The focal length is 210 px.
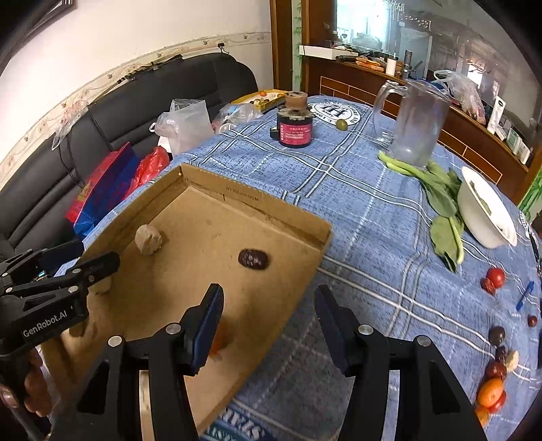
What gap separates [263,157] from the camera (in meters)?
0.28

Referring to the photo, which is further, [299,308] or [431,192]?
[431,192]

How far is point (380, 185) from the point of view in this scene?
0.845 ft

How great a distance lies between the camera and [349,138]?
33.1 cm

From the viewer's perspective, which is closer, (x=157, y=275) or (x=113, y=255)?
(x=113, y=255)

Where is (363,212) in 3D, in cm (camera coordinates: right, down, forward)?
(11.1, -2.5, 22.3)

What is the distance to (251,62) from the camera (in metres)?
1.03

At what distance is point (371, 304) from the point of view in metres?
0.17

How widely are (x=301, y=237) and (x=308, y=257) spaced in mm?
22

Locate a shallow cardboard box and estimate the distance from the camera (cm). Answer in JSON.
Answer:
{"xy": [307, 238], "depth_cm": 20.0}

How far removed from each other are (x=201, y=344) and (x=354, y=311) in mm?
140

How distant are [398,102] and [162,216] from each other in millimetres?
901

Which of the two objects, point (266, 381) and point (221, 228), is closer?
point (266, 381)

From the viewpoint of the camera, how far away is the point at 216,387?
0.13m

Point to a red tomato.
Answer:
(494,276)

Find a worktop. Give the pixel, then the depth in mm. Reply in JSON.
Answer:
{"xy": [356, 210], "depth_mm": 227}

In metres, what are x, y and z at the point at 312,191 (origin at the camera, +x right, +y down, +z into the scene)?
(0.055, -0.052, 0.250)

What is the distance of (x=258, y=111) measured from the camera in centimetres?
82.8

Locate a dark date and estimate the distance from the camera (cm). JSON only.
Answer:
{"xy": [252, 259], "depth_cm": 18.1}

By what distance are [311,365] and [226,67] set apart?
126.1 cm

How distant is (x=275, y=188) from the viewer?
230mm
